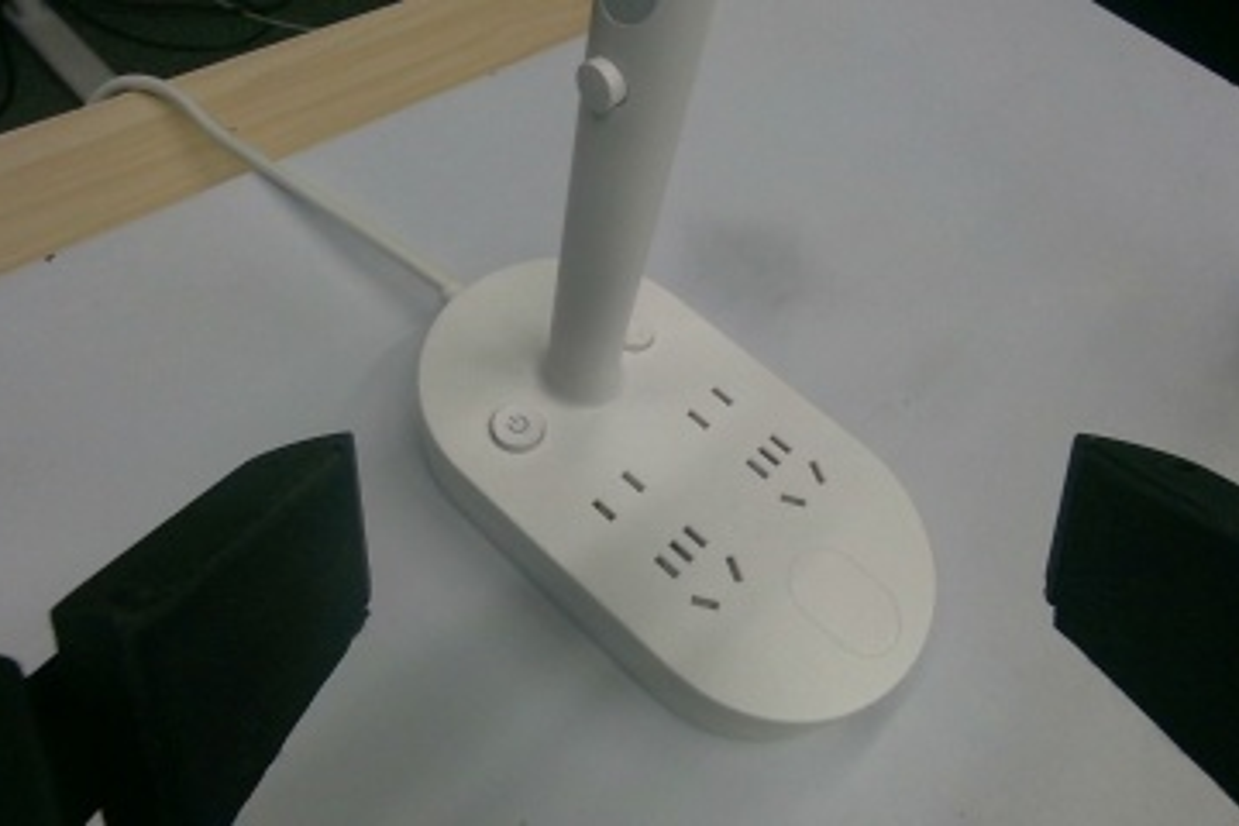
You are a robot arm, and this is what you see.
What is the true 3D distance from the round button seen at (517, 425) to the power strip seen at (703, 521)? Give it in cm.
6.2 cm
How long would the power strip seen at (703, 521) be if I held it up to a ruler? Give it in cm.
17.4 cm
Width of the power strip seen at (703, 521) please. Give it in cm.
10.2 cm
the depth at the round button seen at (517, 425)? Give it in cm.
22.1 cm
